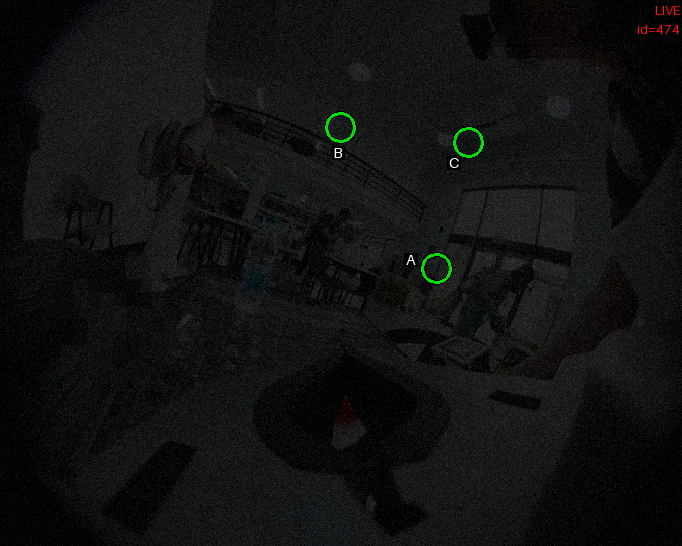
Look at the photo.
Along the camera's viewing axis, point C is 287 cm out.
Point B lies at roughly 395 cm from the camera.
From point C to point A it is 359 cm.
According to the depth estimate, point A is 400 cm from the camera.
